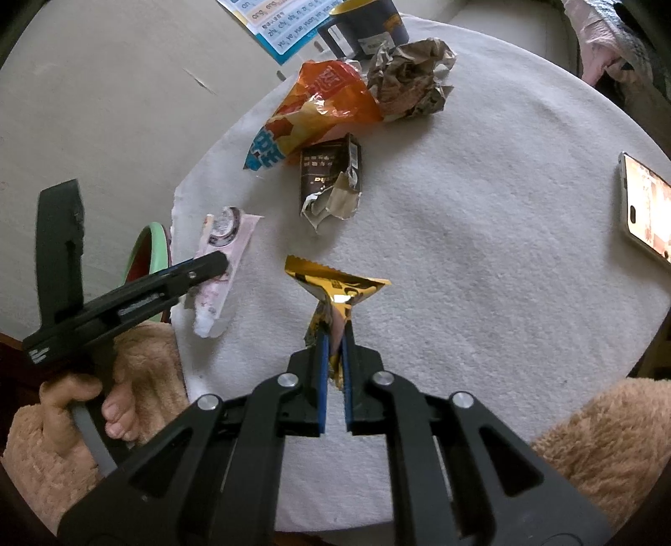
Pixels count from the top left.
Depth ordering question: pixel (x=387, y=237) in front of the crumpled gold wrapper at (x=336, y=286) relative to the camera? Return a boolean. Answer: False
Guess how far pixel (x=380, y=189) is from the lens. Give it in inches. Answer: Approximately 7.4 in.
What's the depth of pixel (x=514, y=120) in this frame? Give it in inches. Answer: Its depth is about 5.7 in.
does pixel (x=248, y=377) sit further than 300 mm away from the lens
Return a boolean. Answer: False
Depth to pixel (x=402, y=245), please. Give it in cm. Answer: It's about 16.6 cm away.
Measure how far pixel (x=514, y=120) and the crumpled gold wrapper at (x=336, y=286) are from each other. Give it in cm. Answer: Somewhere around 19.3 cm.
